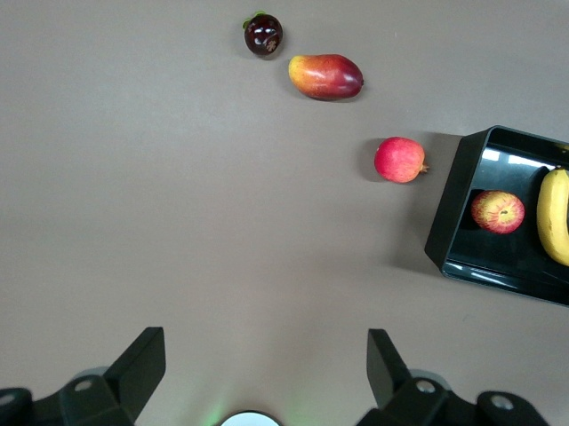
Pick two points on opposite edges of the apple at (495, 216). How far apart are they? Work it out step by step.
Real span ≈ 6.9 cm
Endpoints: (490, 231), (504, 191)
Span in pixels = √((504 - 490)² + (231 - 191)²) = 42 px
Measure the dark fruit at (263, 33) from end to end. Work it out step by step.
Real span ≈ 6.0 cm
Endpoints: (248, 46), (278, 21)
Span in pixels = √((278 - 248)² + (46 - 21)²) = 39 px
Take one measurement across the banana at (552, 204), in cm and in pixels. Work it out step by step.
Real span ≈ 15.9 cm
Endpoints: (552, 169), (552, 259)
Span in pixels = 259 - 169 = 90 px
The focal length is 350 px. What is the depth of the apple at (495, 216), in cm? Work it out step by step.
Depth = focal length · real span / span in pixels = 350 · 6.9 / 42 = 57.5 cm
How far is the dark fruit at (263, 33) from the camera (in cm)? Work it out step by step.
Depth = focal length · real span / span in pixels = 350 · 6.0 / 39 = 53.8 cm
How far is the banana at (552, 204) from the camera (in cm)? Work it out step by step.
Depth = focal length · real span / span in pixels = 350 · 15.9 / 90 = 61.8 cm
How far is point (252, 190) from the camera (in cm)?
62.4
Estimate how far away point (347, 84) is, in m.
0.537
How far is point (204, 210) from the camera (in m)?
0.633
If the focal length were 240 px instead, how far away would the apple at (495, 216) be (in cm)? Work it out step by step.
Depth = focal length · real span / span in pixels = 240 · 6.9 / 42 = 39.4 cm
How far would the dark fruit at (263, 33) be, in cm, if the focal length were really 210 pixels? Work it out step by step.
Depth = focal length · real span / span in pixels = 210 · 6.0 / 39 = 32.3 cm
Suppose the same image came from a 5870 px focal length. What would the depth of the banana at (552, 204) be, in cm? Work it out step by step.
Depth = focal length · real span / span in pixels = 5870 · 15.9 / 90 = 1037.0 cm
